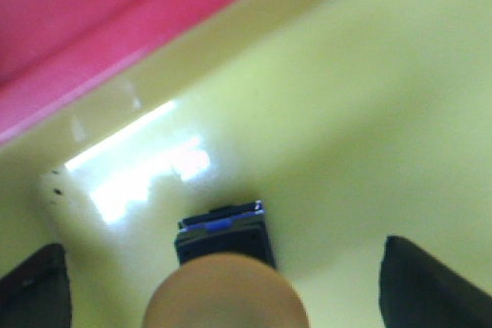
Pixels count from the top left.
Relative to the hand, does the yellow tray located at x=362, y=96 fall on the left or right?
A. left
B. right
B
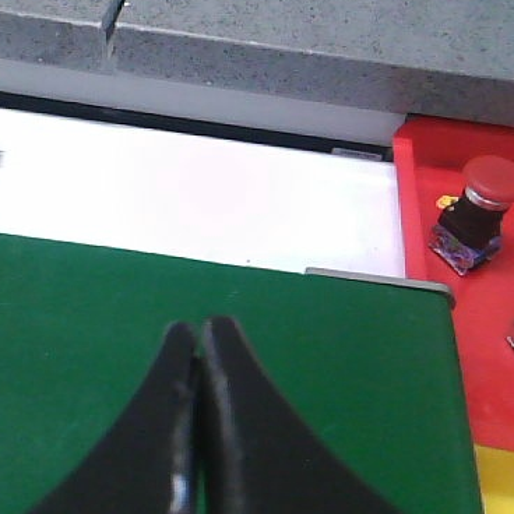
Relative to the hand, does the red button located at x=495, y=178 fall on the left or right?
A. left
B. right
B
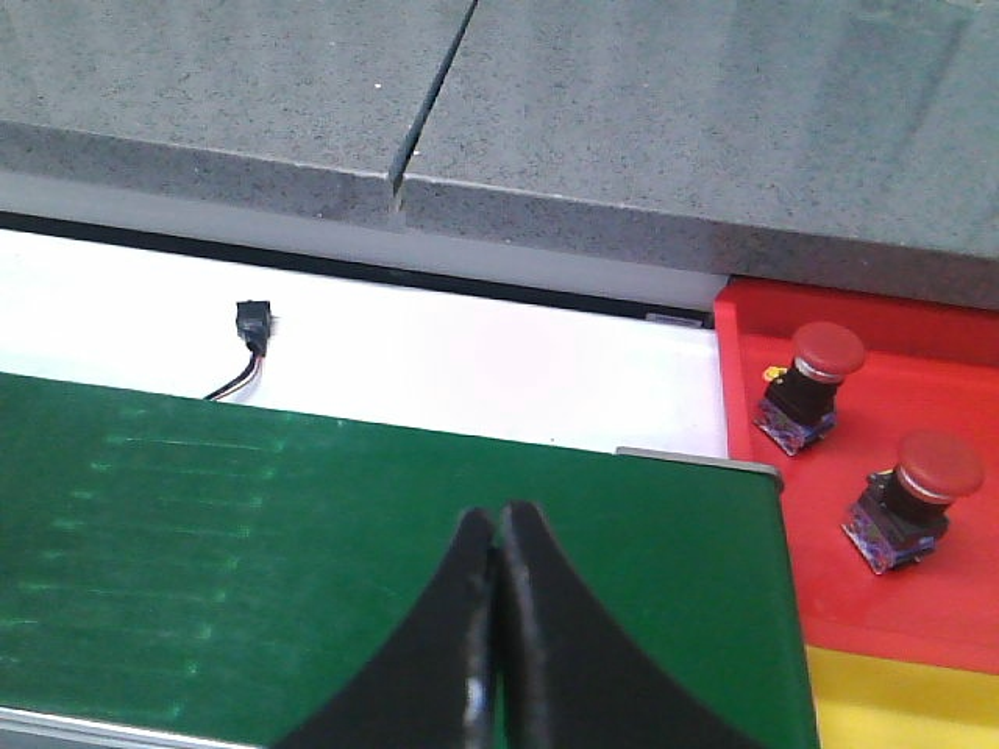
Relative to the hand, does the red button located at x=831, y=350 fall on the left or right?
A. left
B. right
B
